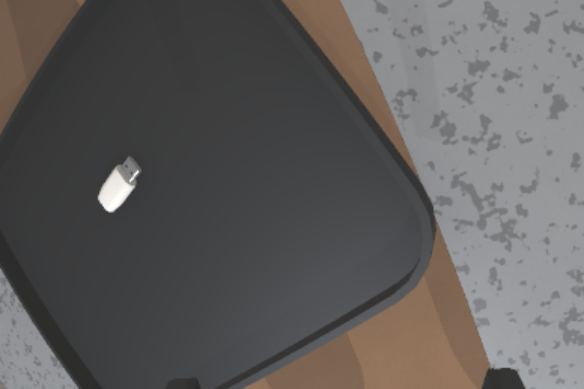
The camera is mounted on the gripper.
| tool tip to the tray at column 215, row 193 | 9.3 cm |
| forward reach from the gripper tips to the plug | 8.8 cm |
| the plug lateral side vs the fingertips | left |
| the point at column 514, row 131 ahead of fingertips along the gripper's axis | 6.4 cm |
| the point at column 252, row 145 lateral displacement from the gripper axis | 3.0 cm to the left |
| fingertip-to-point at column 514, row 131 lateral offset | 5.6 cm to the right |
